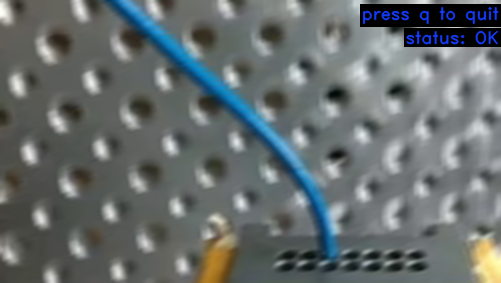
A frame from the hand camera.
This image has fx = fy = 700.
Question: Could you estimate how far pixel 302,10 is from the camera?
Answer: 8.3 inches.

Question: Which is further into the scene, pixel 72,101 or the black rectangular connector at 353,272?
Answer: Pixel 72,101.

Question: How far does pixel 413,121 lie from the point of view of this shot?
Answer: 8.7 inches.

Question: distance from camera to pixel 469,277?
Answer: 4.4 inches.

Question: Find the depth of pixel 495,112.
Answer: 8.8 inches.

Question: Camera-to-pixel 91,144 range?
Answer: 8.5 inches.

